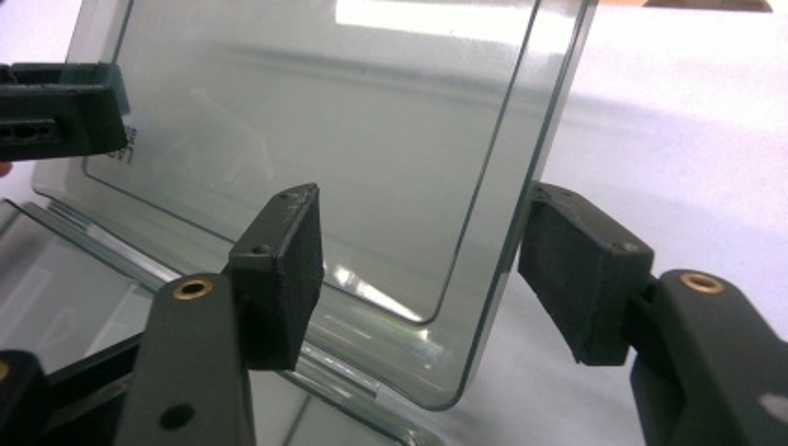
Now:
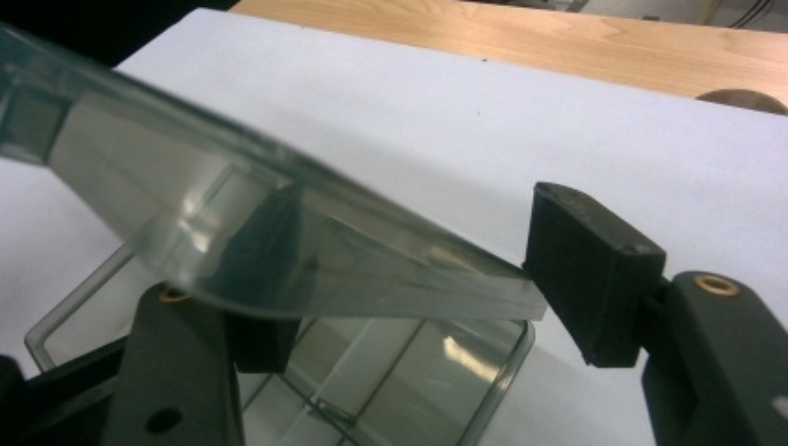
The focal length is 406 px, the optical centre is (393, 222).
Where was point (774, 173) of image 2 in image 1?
[760, 103]
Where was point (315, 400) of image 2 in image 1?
out of view
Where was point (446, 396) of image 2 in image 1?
out of view
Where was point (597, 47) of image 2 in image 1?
out of view
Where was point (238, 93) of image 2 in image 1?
hidden
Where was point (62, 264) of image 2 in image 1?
out of view
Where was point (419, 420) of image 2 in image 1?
out of view
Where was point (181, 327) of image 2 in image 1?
on the gripper
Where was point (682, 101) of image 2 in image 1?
[626, 13]
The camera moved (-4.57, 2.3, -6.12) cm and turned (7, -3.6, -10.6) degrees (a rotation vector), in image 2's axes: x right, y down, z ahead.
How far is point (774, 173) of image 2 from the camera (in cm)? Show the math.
Match in image 1: (760, 103)
Lens distortion: small
With the camera's turn undone = (760, 103) rotated by (-7, 3.6, 10.6) degrees = (814, 223)
Shift in y = 223 - 173 = 50 px
Pixels from centre = 223 - 222 = 1 px
Depth = (focal length × move down - pixels from centre × move ahead) / shift = (406 × 2.3 - 1 × (-6.12)) / 50 = (933.8 - (-6.12)) / 50 = 939.92 / 50 = 18.8 cm
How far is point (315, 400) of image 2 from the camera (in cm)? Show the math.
Match in image 1: out of view, so can't triangulate
Estimated depth ≈ 13.8 cm
